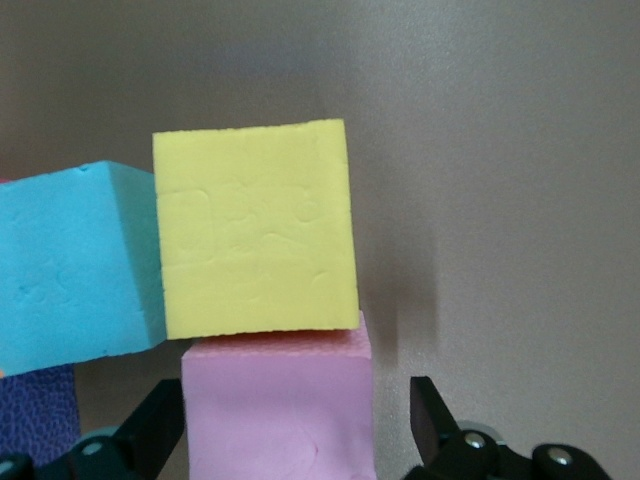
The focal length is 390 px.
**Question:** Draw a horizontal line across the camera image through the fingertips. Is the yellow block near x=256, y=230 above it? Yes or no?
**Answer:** Yes

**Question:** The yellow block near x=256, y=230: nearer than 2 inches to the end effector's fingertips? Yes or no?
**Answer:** No

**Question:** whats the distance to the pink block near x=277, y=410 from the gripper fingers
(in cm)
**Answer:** Approximately 5.0 centimetres

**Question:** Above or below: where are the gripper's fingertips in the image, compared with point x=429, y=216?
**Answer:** Below

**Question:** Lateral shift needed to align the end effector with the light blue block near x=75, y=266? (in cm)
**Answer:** 6.7 centimetres left

